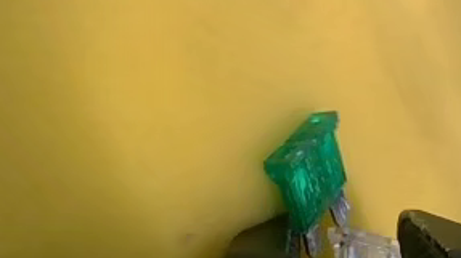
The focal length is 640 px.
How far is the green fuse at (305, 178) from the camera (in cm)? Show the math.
Actual size ~ 2.1 cm
Edge pixels: (299, 125), (316, 256)
Size in the image = sqrt((316 - 299)**2 + (256 - 125)**2) = 132 px
Depth = focal length * actual size / size in the image = 640 * 2.1 / 132 = 10.2 cm
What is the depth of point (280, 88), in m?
0.104
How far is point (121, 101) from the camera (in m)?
0.077
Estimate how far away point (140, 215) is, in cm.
7.6
